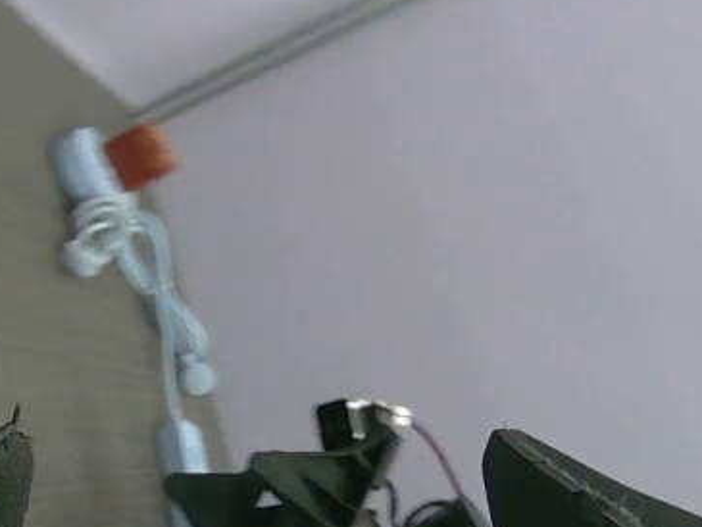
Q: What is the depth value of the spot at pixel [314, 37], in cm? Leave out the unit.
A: 100
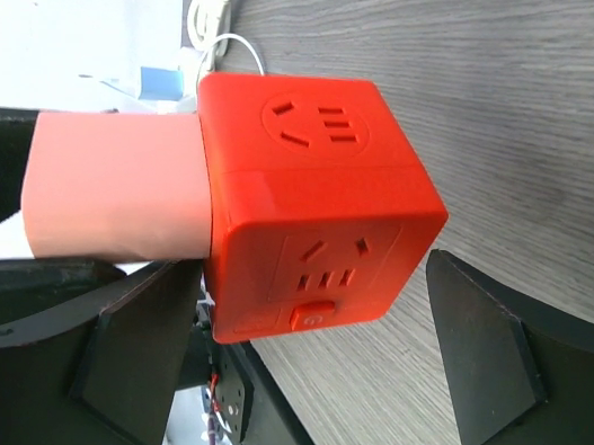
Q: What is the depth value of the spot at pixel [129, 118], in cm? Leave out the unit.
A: 12
